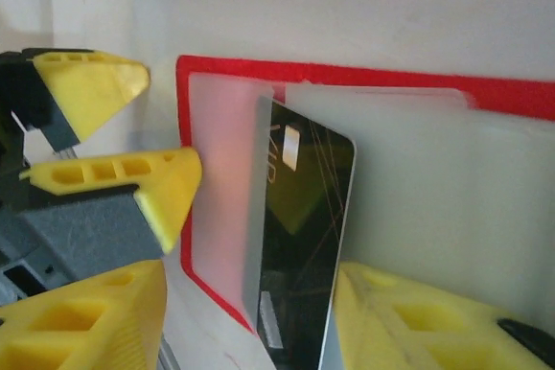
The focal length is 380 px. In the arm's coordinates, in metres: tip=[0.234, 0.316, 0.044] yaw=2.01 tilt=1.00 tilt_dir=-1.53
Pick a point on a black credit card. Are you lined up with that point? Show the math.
Black credit card: pixel (311, 231)
Spot straight below the gripper: (330, 252)
Error right in the image ≈ -0.008 m
Error up in the image ≈ 0.004 m
Image right, in the arm's axes = (cos(yaw), sin(yaw)) = (cos(2.01), sin(2.01)) = (-0.425, 0.905)
Image up, in the arm's axes = (-sin(yaw), cos(yaw)) = (-0.905, -0.425)
Move = error right × image right + error up × image up = -0.008 × (-0.425, 0.905) + 0.004 × (-0.905, -0.425) = (0.000, -0.009) m
New position = tip + move = (0.234, 0.316) + (0.000, -0.009) = (0.234, 0.307) m
Distance to move = √(0.000² + (-0.009)²) = 0.009 m
Lined up (within 0.02 m)? 0.009 < 0.02, so yes
